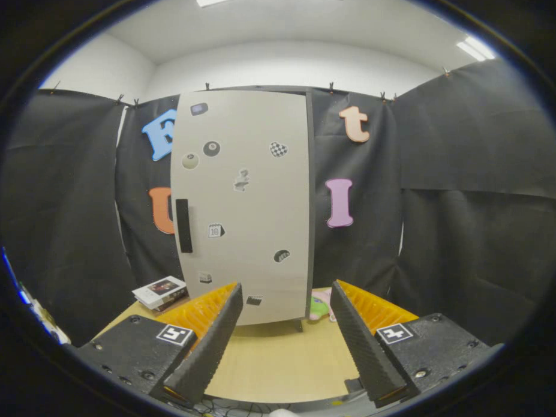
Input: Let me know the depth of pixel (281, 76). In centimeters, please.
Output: Relative to the camera, pixel (281, 76) sits at a depth of 101.8 cm.
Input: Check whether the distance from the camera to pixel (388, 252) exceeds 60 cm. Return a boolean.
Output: True
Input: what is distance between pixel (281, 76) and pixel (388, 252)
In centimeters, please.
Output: Taking depth into account, pixel (281, 76) and pixel (388, 252) are 149.4 cm apart.
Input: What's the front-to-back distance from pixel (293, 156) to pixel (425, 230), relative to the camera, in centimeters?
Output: The difference in camera distance, pixel (425, 230) minus pixel (293, 156), is 38.6 cm.
